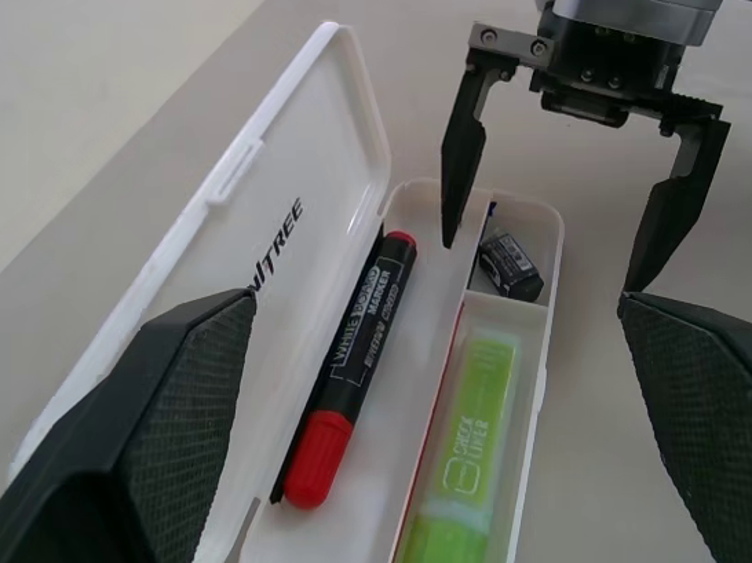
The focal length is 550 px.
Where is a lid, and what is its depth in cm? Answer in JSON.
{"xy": [281, 219], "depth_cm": 18.5}
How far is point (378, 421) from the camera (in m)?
0.205
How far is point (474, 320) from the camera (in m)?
0.222
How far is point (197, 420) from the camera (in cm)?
7.3
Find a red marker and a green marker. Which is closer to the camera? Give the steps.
Red marker: pixel (351, 364), depth ≈ 20.7 cm
Green marker: pixel (440, 560), depth ≈ 17.1 cm
Compare the depths: 17.1 < 20.7
Answer: green marker
